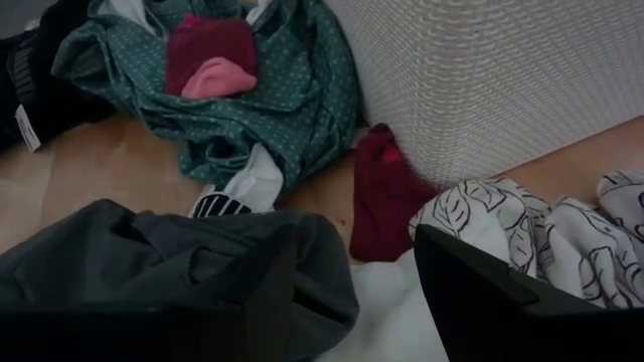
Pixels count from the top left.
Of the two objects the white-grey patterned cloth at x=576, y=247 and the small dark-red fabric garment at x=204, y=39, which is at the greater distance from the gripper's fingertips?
The small dark-red fabric garment
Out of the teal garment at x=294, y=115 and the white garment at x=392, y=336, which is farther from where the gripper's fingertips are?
The teal garment
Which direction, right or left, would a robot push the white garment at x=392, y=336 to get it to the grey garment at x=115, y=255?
Left
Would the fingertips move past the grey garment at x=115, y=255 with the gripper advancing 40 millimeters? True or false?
False
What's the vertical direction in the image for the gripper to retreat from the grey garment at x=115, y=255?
Up
